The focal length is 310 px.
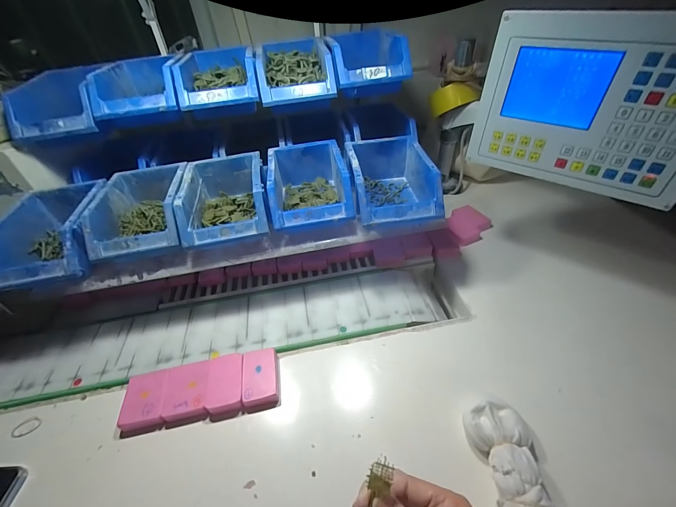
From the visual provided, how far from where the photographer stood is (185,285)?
1.899 feet

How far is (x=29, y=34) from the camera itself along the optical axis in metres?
0.813

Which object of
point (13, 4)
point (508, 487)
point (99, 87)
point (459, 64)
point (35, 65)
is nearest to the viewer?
point (508, 487)

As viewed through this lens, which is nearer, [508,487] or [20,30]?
[508,487]

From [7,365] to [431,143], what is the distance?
925 mm

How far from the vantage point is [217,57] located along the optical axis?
593 millimetres

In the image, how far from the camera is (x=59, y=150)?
0.549 metres

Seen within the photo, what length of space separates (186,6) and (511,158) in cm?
85.3

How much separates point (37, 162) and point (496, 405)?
767 mm

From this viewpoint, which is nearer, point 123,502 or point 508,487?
point 508,487

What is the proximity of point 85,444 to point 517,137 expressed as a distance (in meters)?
0.683

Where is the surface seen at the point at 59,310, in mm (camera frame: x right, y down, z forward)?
(-484, 99, 542)

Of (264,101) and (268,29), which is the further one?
(268,29)

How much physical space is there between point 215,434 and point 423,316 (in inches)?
12.79

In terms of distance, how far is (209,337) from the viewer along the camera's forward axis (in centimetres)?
47.7

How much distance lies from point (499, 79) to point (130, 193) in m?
0.602

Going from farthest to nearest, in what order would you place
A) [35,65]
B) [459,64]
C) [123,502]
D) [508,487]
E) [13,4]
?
[35,65], [13,4], [459,64], [123,502], [508,487]

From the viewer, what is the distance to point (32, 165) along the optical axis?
19.88 inches

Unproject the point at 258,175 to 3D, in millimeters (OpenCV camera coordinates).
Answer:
(-125, -123, 490)

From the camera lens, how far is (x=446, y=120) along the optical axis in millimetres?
666

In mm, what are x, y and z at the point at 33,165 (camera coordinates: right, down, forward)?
(-494, -143, 506)

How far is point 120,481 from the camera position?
1.156ft

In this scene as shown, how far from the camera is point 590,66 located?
35.7cm
